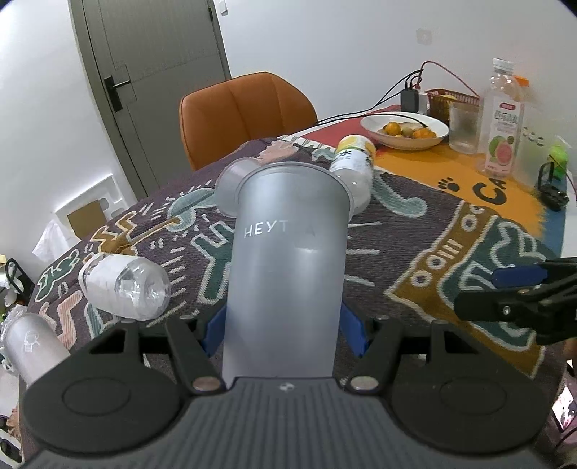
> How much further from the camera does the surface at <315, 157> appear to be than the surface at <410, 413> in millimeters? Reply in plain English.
The surface at <315, 157> is 419 millimetres farther back.
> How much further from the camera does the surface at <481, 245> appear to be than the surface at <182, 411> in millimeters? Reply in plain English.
The surface at <481, 245> is 207 millimetres farther back.
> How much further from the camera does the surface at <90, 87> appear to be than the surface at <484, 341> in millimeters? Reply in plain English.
The surface at <90, 87> is 830 millimetres farther back.
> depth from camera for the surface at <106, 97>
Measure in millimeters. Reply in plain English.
About 1107 millimetres.
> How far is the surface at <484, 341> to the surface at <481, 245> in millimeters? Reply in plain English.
Around 126 millimetres.
